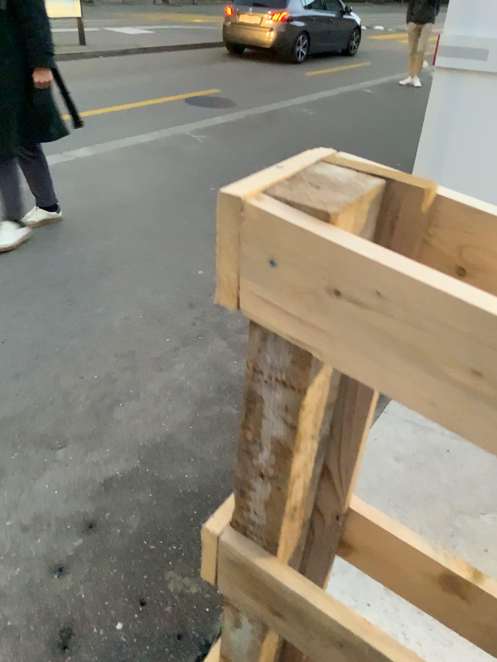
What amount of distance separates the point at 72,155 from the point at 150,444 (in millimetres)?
3597

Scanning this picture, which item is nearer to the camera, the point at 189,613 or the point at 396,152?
the point at 189,613

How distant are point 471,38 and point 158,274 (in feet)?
6.38

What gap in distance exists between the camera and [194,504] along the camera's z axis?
5.18 feet

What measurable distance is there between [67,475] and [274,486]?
112 cm

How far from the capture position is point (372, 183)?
22.3 inches

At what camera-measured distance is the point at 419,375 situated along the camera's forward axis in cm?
49

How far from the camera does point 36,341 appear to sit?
228 centimetres

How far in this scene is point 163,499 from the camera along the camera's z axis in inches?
62.6

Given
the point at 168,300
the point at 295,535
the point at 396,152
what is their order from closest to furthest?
the point at 295,535 < the point at 168,300 < the point at 396,152

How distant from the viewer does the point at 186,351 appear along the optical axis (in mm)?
2250

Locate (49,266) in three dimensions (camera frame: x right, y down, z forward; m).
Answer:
(-1.05, -0.30, 2.90)

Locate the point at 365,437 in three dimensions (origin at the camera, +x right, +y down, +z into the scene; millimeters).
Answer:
(274, 264, 1277)

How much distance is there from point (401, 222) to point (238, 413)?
1327 millimetres

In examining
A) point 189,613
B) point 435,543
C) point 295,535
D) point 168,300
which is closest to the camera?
point 295,535

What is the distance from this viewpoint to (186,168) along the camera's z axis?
14.6 ft

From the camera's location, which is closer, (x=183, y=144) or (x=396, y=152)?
(x=396, y=152)

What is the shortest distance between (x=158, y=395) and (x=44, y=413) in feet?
1.29

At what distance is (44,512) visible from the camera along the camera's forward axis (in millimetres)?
1534

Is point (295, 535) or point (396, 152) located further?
point (396, 152)

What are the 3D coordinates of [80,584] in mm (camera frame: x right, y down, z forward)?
(-411, 641, 1347)

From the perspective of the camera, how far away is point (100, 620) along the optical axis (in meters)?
1.27

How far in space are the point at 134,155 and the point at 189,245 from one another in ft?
6.42
